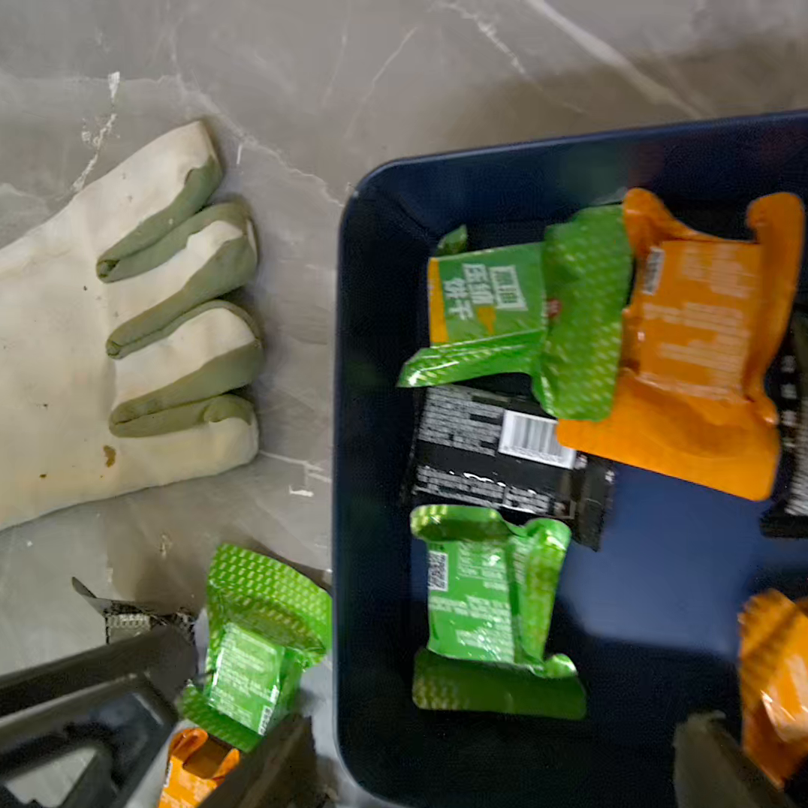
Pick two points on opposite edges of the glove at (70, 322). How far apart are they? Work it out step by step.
Real size ~ 13.4 cm
Edge pixels: (44, 223), (117, 495)
Size in pixels = sqrt((117 - 44)**2 + (495 - 223)**2) = 282 px
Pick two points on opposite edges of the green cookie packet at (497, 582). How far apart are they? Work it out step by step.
Real size ~ 7.5 cm
Edge pixels: (496, 510), (499, 712)
Size in pixels = sqrt((499 - 496)**2 + (712 - 510)**2) = 202 px
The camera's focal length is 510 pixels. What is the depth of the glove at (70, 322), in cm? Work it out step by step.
Depth = focal length * real size / size in pixels = 510 * 13.4 / 282 = 24.2 cm
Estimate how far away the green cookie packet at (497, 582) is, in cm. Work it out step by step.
Depth = focal length * real size / size in pixels = 510 * 7.5 / 202 = 18.9 cm
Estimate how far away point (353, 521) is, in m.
0.173
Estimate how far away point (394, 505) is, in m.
0.198
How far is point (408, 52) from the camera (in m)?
0.206
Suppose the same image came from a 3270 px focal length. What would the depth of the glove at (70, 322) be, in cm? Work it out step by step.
Depth = focal length * real size / size in pixels = 3270 * 13.4 / 282 = 155.4 cm
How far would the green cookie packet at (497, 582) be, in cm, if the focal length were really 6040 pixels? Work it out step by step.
Depth = focal length * real size / size in pixels = 6040 * 7.5 / 202 = 224.3 cm
